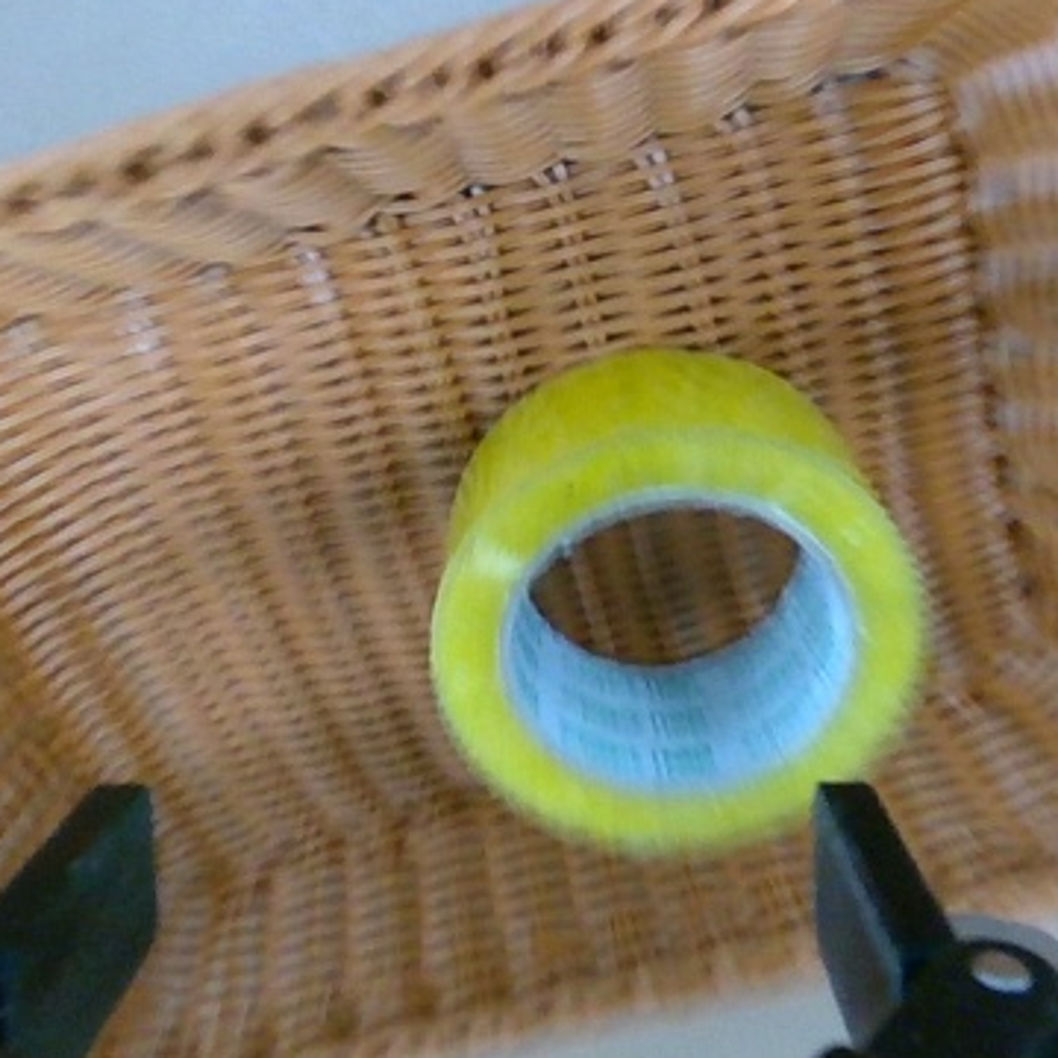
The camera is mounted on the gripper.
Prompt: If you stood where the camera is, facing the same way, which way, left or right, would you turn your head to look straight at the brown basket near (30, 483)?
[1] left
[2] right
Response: [1]

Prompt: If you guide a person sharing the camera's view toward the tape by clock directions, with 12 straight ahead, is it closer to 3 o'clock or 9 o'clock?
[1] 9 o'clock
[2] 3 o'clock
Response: [2]

